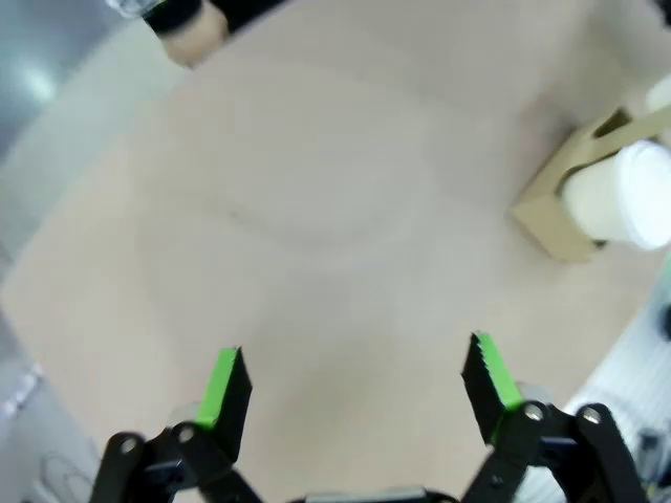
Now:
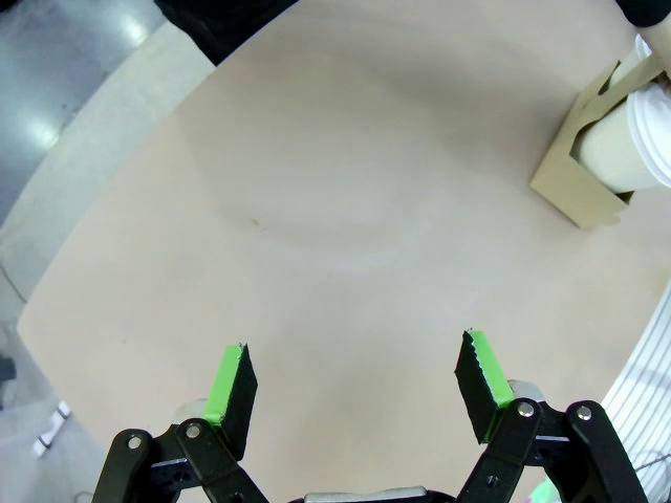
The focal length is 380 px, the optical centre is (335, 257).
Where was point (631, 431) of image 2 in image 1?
hidden
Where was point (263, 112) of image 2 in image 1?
[256, 106]
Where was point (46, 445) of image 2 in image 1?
[19, 406]
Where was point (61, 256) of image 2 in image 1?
[46, 228]
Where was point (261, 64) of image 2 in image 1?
[259, 56]
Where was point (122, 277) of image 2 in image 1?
[103, 255]
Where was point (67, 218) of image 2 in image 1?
[55, 177]
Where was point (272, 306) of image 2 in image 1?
[244, 299]
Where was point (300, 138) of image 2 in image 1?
[289, 137]
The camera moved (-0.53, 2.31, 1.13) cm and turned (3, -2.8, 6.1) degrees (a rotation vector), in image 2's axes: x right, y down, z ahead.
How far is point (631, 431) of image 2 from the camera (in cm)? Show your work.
Match in image 1: hidden, so can't triangulate
Depth: about 46.1 cm
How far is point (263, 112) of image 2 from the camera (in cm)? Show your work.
Match in image 1: (256, 106)
Lens distortion: too large to triangulate
Depth: about 39.6 cm
